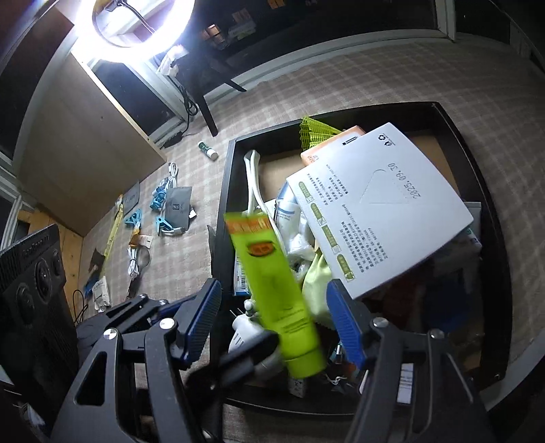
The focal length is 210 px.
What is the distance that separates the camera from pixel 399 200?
0.421ft

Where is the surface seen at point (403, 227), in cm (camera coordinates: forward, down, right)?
(12.3, 0.0, 9.1)

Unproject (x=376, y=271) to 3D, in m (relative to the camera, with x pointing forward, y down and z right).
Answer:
(0.123, 0.029, 0.069)

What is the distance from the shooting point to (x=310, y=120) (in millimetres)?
223

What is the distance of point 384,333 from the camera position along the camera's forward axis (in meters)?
0.07

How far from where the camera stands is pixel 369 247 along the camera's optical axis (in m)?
0.13

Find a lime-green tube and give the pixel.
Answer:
(272, 290)

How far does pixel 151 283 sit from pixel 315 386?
0.31 meters

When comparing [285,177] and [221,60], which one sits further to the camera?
[221,60]

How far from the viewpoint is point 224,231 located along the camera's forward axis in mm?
235

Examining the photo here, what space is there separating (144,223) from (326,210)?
39.8 centimetres

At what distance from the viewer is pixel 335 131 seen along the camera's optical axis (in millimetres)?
223

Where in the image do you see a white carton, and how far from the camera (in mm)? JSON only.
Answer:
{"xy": [374, 211], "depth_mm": 135}

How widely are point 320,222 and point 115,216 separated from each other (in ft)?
1.86

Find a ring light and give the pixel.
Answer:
(136,27)

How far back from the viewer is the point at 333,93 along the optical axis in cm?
31.0

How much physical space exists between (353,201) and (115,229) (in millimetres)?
565

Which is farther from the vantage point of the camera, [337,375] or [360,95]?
[360,95]

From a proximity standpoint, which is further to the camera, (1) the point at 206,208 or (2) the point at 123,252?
(2) the point at 123,252

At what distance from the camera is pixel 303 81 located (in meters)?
0.35

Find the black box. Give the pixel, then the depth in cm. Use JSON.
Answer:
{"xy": [224, 190], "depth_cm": 25.6}
